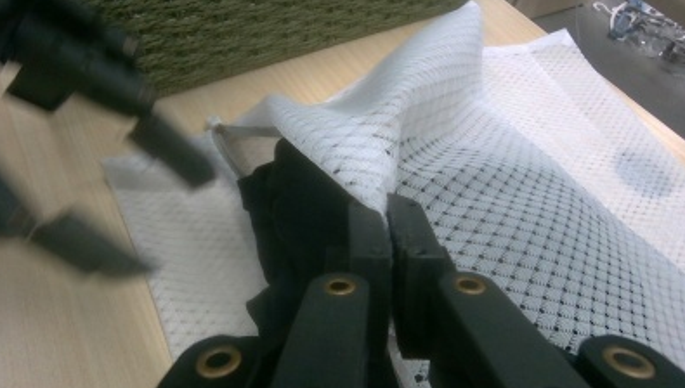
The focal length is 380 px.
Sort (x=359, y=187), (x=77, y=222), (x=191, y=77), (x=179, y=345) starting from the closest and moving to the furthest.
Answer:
(x=359, y=187), (x=77, y=222), (x=179, y=345), (x=191, y=77)

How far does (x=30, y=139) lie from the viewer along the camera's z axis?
0.823 ft

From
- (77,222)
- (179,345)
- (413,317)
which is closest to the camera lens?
(413,317)

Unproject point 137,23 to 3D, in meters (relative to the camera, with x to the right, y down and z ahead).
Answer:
(-0.129, -0.108, 0.239)

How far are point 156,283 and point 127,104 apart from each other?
0.097 metres

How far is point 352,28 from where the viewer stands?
0.343m

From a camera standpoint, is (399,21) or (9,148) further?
(399,21)

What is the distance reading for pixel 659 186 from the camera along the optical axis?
296 mm

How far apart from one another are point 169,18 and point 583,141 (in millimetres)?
332

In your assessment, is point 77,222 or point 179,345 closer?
point 77,222

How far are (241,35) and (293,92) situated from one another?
0.057 metres

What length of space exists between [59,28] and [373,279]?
0.576 ft

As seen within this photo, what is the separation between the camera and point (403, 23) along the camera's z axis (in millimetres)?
372

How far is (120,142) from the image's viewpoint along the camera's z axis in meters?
0.259

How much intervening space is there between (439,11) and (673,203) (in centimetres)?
26.9

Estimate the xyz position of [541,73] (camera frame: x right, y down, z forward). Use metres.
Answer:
(0.188, -0.114, 0.353)

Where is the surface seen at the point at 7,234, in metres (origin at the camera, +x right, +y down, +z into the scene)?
(-0.113, 0.014, 0.127)

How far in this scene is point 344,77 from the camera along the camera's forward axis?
327 millimetres

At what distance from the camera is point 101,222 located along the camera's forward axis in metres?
0.225

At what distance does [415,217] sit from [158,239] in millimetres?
183

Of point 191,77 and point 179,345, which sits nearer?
point 179,345

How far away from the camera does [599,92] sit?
0.342 meters

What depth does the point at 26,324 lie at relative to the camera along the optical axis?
0.627 feet
